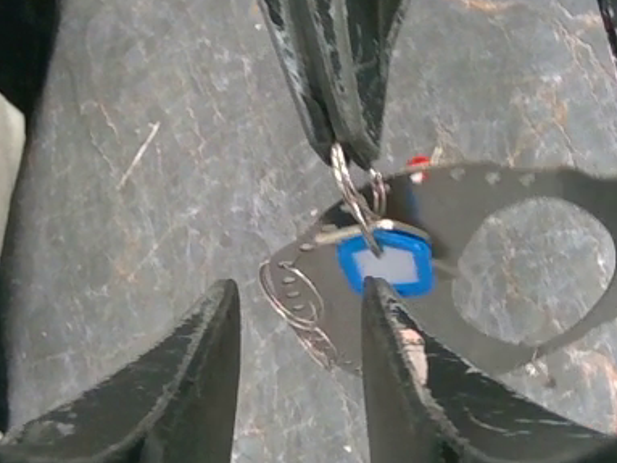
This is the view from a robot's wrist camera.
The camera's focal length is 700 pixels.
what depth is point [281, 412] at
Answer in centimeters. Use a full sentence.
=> Seen from the camera, point [281, 412] lies at a depth of 48.2 cm.
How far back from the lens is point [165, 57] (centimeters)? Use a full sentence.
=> Looking through the camera, point [165, 57] is about 63.9 cm away.
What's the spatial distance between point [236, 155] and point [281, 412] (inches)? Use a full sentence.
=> The actual distance between point [236, 155] and point [281, 412] is close to 8.2 in.
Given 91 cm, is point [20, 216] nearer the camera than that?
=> Yes.
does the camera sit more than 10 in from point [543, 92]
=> Yes.
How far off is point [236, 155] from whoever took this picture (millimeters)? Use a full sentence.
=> The distance from the camera to point [236, 155] is 568 mm.
